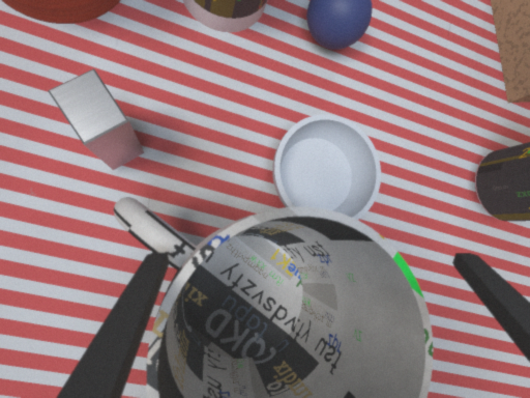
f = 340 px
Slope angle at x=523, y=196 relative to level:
90 degrees
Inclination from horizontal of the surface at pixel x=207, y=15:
89 degrees
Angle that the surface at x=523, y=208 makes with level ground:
90 degrees
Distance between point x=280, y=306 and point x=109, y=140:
0.132m
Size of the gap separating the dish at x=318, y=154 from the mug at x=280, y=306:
0.010m
